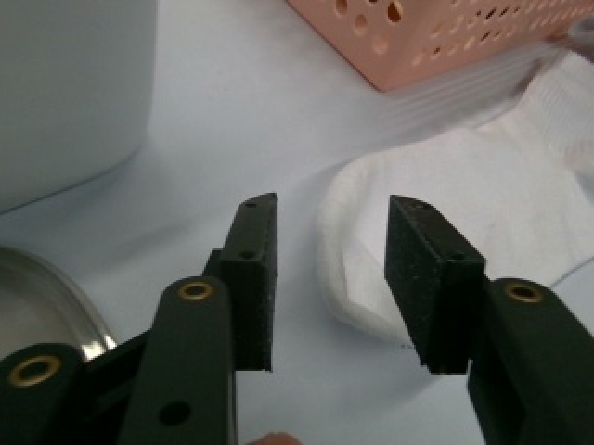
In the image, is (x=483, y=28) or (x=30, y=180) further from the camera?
(x=483, y=28)

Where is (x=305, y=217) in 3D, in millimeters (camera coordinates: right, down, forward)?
(3, -2, 150)

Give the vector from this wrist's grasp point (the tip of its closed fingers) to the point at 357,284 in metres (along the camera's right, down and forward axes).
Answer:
(0.011, 0.012, 0.014)

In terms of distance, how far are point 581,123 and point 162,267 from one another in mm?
244

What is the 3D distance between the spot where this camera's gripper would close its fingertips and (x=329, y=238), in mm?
21

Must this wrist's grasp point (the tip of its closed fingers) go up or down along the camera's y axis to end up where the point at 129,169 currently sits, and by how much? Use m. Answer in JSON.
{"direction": "up", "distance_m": 0.026}

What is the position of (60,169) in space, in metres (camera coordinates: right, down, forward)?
(-0.071, -0.016, 0.120)

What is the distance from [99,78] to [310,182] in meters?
0.085

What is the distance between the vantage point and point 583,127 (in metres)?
0.232

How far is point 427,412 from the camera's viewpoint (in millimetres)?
125

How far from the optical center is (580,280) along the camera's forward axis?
17.5 centimetres

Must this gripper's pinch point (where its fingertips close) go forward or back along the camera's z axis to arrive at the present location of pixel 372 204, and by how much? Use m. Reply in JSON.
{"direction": "forward", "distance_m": 0.047}

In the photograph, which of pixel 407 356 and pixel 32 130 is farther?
pixel 407 356

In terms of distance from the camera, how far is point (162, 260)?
12.8cm

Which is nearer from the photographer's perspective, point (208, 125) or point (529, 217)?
point (208, 125)

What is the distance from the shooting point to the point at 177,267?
0.128 meters

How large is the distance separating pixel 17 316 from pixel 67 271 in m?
0.018

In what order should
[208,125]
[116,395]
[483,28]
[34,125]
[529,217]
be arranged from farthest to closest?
[483,28], [529,217], [208,125], [34,125], [116,395]

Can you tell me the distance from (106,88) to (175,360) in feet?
0.272

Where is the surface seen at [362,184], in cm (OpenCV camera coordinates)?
(2.6, -1.5, 16.1)

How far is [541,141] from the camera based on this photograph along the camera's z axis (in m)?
0.220

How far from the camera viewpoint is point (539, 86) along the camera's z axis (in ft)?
0.791

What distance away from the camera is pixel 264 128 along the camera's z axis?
17.2 centimetres

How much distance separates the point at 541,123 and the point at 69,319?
0.809 feet

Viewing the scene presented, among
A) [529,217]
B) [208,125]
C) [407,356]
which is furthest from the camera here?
[529,217]

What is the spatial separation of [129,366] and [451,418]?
104 millimetres

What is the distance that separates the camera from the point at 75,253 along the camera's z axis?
0.399 feet
